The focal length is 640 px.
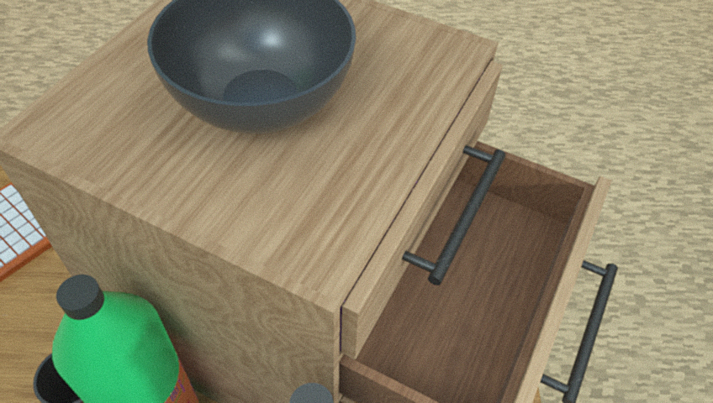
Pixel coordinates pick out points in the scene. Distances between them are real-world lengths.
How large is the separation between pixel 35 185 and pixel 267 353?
0.747ft

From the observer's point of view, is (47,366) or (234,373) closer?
(234,373)

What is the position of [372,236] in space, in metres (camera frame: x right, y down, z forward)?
(0.011, 0.024, 0.445)

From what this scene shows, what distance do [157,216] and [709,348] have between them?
177.8 centimetres

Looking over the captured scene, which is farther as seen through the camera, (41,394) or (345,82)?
(41,394)

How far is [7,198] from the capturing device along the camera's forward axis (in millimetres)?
886

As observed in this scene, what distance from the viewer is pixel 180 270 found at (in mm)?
485

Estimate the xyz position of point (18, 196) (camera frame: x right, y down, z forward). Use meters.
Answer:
(-0.470, -0.008, 0.886)

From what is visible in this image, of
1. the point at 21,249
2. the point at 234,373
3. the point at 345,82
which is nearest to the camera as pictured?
the point at 345,82

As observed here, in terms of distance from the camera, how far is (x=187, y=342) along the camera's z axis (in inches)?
24.22

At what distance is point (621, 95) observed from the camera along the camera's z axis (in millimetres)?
2389

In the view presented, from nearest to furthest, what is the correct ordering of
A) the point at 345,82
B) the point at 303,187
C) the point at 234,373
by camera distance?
the point at 303,187, the point at 345,82, the point at 234,373

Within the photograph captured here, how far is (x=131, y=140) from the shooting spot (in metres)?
0.493

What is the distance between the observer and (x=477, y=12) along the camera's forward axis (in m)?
2.676

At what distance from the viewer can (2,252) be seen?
2.728 ft

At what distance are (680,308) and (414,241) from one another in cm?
162.6

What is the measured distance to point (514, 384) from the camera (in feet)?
1.639

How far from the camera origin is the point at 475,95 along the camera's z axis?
55.1 centimetres

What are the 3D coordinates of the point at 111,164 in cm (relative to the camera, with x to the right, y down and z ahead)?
(-18.4, -2.8, 47.8)

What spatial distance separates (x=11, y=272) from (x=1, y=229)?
0.067 m

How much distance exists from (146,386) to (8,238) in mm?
431

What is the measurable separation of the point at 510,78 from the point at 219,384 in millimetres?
2017
